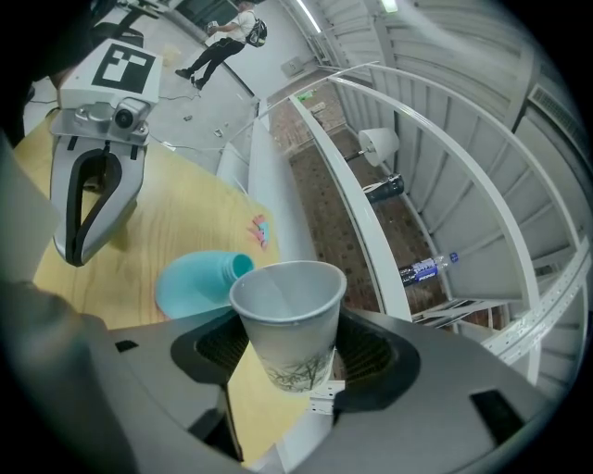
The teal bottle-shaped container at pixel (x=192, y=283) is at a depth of 10.2 centimeters.
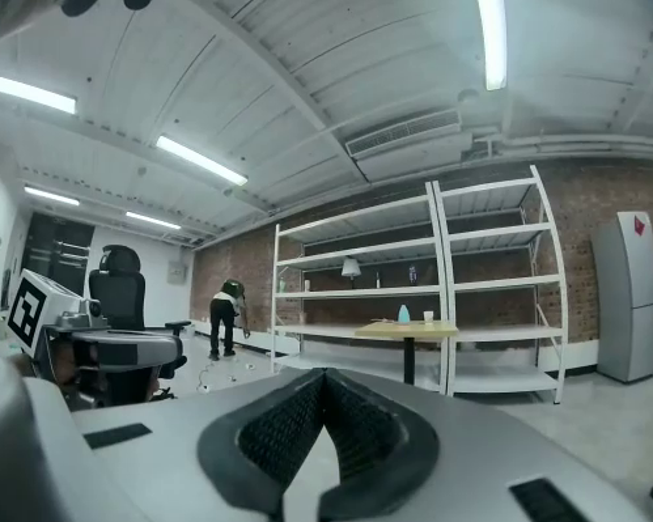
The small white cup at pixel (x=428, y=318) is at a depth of 126.2 centimeters.
